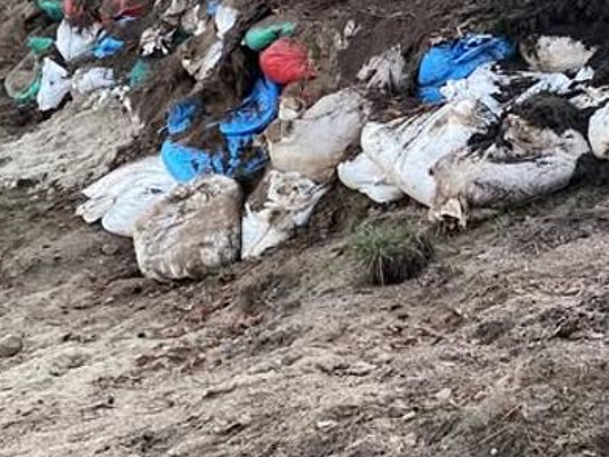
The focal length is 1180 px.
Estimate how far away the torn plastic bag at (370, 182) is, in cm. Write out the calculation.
Edge pixels: (344, 161), (394, 203)
Real size ≈ 34.9 cm
Apparent size = sqrt((394 - 344)^2 + (203 - 161)^2) = 65 px
Depth = focal length * real size / apparent size = 1180 * 34.9 / 65 = 633.6 cm
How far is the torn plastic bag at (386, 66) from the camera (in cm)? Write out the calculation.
Edge pixels: (355, 75), (410, 75)
Real size ≈ 31.8 cm
Apparent size = 410 - 355 = 55 px
Depth = focal length * real size / apparent size = 1180 * 31.8 / 55 = 682.3 cm
